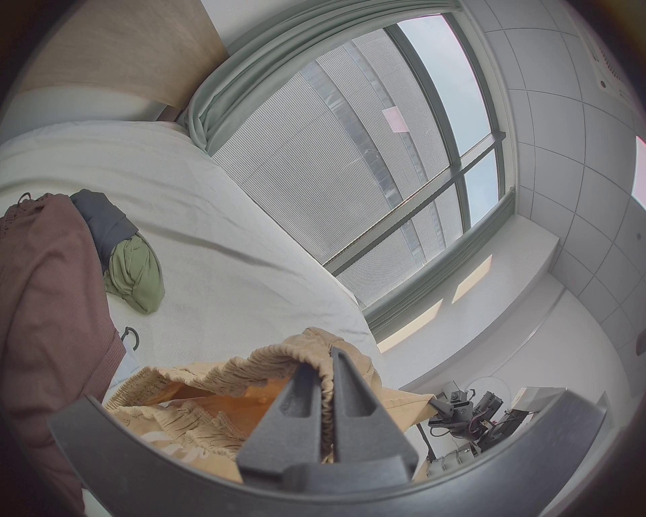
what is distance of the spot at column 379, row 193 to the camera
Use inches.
It's 55.0in away.

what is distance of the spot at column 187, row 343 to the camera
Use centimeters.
That's 23.7cm.

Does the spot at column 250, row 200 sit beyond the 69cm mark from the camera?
yes

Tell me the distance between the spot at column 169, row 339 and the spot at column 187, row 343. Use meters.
About 0.034m apart.

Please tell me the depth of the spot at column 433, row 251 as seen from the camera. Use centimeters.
Roughly 177.9cm.

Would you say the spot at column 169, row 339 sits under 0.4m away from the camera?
yes

